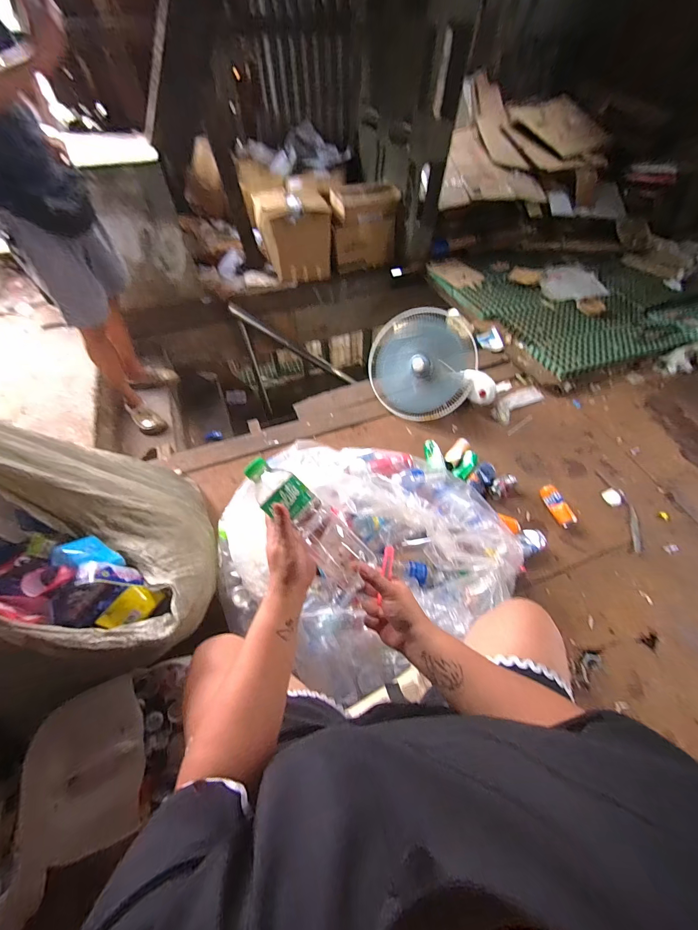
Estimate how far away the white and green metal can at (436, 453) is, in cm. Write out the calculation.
Edge pixels: (429, 439), (438, 471)
Physical size ≈ 12.8 cm
Size in pixels = √((438 − 429)² + (471 − 439)²) = 33 px
Focal length ≈ 340 px
Depth = focal length × physical size ÷ size in pixels = 340 × 12.8 ÷ 33 = 131.9 cm
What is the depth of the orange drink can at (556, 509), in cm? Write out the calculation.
Edge pixels: (543, 486), (571, 527)
Physical size ≈ 17.7 cm
Size in pixels = √((571 − 543)² + (527 − 486)²) = 50 px
Depth = focal length × physical size ÷ size in pixels = 340 × 17.7 ÷ 50 = 120.4 cm
